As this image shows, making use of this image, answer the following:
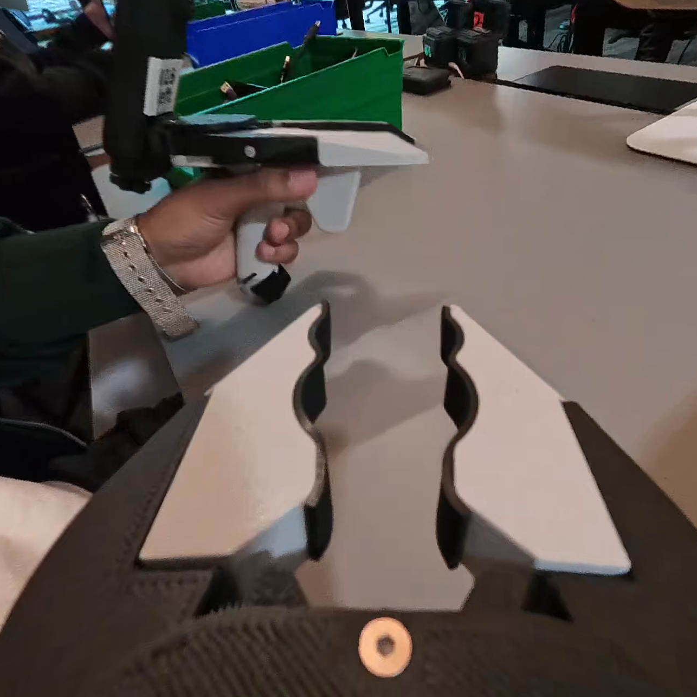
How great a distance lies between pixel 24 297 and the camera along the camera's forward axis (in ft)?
0.961

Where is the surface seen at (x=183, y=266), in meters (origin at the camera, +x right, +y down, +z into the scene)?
(-0.109, -0.056, 0.305)

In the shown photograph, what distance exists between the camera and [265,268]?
12.58 inches

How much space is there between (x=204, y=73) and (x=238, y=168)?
427 mm

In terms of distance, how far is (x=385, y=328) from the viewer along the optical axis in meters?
0.306

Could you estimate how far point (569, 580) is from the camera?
58mm

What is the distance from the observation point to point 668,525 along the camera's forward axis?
0.063m

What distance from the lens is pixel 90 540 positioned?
69 mm

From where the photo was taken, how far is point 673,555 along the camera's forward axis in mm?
59

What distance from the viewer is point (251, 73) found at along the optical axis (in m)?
0.617

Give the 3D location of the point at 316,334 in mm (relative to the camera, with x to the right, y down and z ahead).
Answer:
(-8, -4, 120)

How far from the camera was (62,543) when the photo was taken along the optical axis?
0.069 meters

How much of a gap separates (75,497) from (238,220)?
7.54 inches

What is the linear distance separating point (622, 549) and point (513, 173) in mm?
449

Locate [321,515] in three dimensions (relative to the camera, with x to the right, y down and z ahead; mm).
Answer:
(-4, 28, 75)
